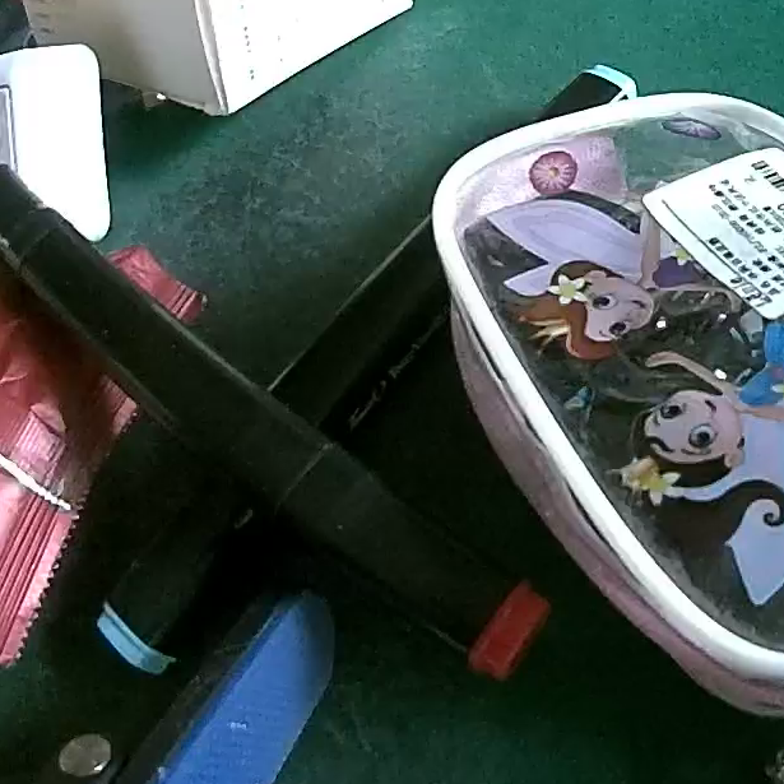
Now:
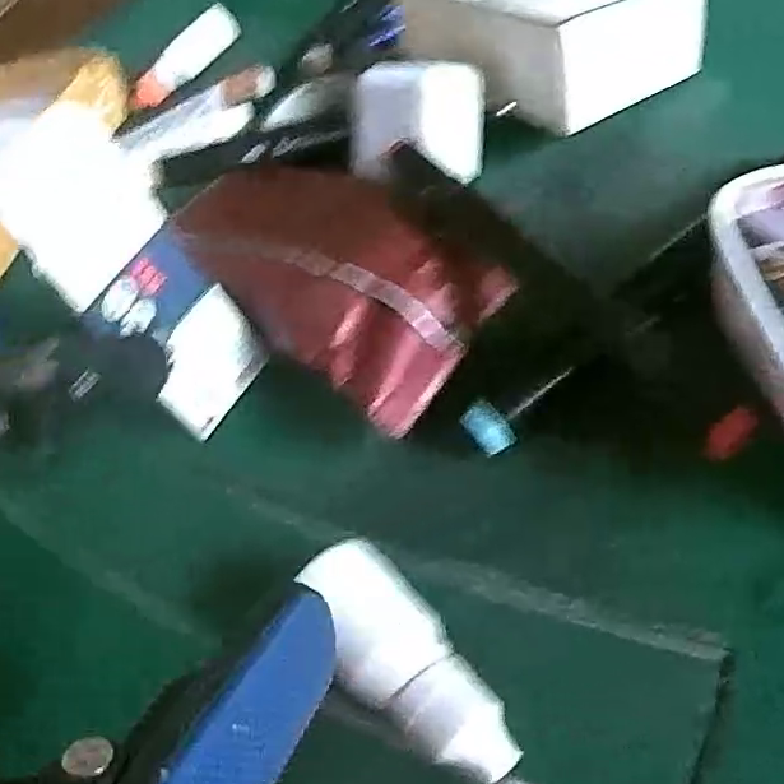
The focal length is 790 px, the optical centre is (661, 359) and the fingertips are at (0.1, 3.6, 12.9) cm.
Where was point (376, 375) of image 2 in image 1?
out of view
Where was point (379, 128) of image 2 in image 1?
out of view
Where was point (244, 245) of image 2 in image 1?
out of view
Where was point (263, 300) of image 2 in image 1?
out of view
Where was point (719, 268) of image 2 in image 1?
[458, 321]
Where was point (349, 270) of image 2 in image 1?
out of view
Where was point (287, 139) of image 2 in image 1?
out of view
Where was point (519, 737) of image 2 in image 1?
out of view
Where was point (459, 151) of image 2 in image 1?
[70, 170]
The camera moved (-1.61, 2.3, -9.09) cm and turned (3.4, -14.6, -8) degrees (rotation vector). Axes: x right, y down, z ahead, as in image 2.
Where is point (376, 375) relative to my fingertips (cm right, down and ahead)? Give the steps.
In image 1: out of view, so can't triangulate
Depth by eye ≈ 20.7 cm
Right of the camera ≈ -7.8 cm
Down from the camera ≈ 0.4 cm
From the fingertips = (right, down, depth) − fingertips = (-7.8, 0.4, 20.7) − (0.1, 3.6, 12.9) = (-7.9, -3.2, 7.8) cm
If I closed now, would that point be between the fingertips? no
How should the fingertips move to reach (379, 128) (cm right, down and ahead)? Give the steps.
In image 1: out of view, so can't triangulate
Depth by eye ≈ 25.3 cm
Right of the camera ≈ -9.8 cm
Down from the camera ≈ -8.0 cm
From the fingertips = (right, down, depth) − fingertips = (-9.8, -8.0, 25.3) − (0.1, 3.6, 12.9) = (-9.9, -11.6, 12.4) cm
If I closed now, would that point be between the fingertips? no
